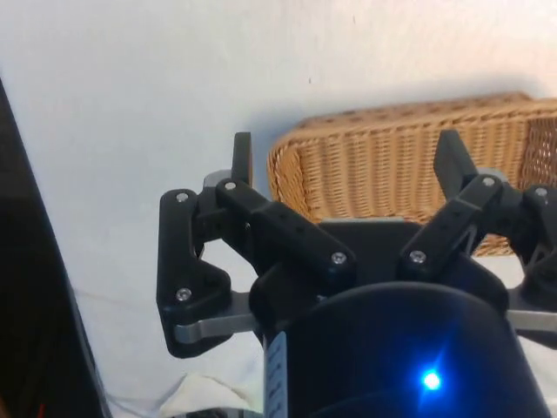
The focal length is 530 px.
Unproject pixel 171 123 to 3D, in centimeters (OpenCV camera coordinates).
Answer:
(-11.2, -9.7, 54.2)

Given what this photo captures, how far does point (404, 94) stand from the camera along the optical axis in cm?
52.4

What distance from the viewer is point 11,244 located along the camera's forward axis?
136.9cm

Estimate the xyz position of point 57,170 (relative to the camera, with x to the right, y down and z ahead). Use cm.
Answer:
(-24.1, -5.2, 57.9)

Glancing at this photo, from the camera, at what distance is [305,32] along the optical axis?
48.2cm

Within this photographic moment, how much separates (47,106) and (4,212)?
3.176 ft

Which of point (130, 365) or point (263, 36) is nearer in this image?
point (263, 36)

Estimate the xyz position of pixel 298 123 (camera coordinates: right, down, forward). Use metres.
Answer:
(0.019, -0.098, 0.543)

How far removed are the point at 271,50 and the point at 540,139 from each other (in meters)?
0.288

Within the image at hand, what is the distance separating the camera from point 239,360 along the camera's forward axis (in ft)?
2.694

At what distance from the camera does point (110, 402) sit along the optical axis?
893 millimetres

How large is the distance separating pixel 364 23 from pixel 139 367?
0.613 m

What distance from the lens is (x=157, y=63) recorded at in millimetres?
500

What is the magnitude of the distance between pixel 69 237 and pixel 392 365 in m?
0.607

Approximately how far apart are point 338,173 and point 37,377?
90.6 cm

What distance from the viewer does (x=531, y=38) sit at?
489 mm

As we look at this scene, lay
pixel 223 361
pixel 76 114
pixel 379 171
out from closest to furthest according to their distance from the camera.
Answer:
1. pixel 76 114
2. pixel 379 171
3. pixel 223 361

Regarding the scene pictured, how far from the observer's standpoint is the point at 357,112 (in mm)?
530

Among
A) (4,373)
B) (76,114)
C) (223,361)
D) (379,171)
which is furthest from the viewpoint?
(4,373)

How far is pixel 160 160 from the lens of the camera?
57.2cm

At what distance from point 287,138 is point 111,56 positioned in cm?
18.1

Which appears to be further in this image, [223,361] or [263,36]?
[223,361]

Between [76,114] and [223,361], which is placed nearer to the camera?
[76,114]
